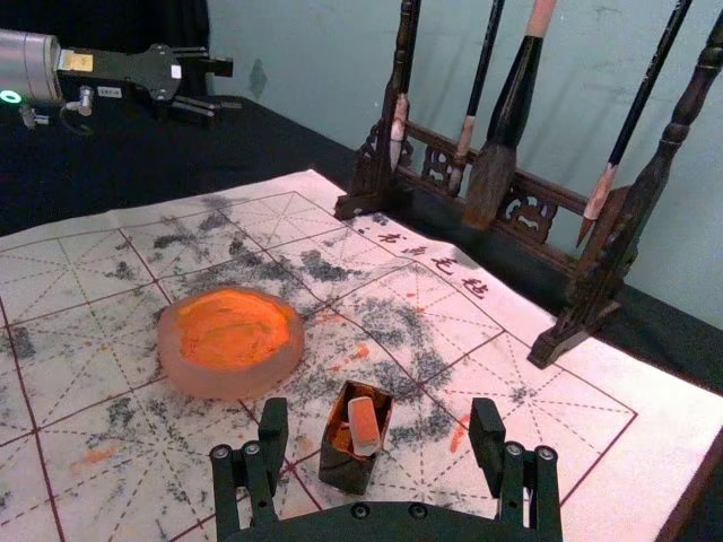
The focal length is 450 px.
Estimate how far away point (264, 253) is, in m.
0.405
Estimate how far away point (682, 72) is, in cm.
35.2
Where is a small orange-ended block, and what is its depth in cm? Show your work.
Location: (363, 417)
Edges: (359, 398), (369, 455)
Size in pixels = sqrt((369 - 359)**2 + (455 - 398)**2) = 58 px
True size ~ 2.7 cm
Depth = focal length * true size / size in pixels = 450 * 2.7 / 58 = 20.9 cm
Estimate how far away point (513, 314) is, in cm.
36.0
